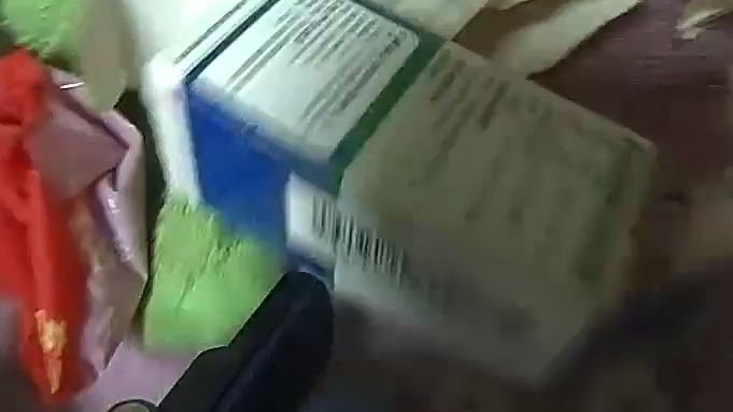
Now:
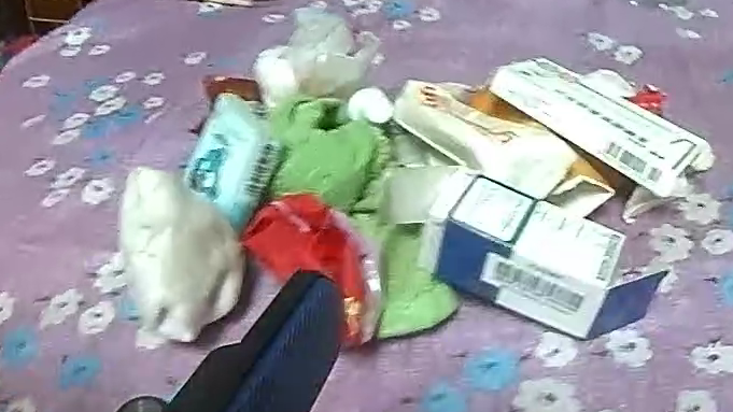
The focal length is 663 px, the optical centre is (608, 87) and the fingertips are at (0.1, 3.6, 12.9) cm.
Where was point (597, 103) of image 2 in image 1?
out of view
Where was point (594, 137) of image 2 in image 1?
out of view
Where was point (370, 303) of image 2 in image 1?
[98, 304]
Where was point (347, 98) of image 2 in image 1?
out of view
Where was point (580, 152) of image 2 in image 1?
out of view
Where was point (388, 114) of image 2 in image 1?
out of view
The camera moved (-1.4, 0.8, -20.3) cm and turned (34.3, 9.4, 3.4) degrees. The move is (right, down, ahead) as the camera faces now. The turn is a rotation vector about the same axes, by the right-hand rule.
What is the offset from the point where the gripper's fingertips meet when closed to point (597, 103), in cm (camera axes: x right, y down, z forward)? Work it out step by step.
Same point in image 1: out of view, so can't triangulate
Depth by eye ≈ 35.9 cm
Right of the camera = (x - centre x) * depth / focal length = (597 - 608) * 35.9 / 663 = -0.6 cm
Down from the camera = (y - centre y) * depth / focal length = (103 - 87) * 35.9 / 663 = 0.9 cm
Offset = (right, down, depth) - fingertips = (-0.6, 0.9, 35.9) - (0.1, 3.6, 12.9) = (-0.7, -2.7, 23.0) cm
Would the fingertips close on that exact spot? no
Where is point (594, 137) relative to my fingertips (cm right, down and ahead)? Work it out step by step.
Same point in image 1: out of view, so can't triangulate
Depth by eye ≈ 33.1 cm
Right of the camera = (x - centre x) * depth / focal length = (594 - 608) * 33.1 / 663 = -0.7 cm
Down from the camera = (y - centre y) * depth / focal length = (137 - 87) * 33.1 / 663 = 2.5 cm
Offset = (right, down, depth) - fingertips = (-0.7, 2.5, 33.1) - (0.1, 3.6, 12.9) = (-0.8, -1.1, 20.2) cm
Would the fingertips close on that exact spot? no
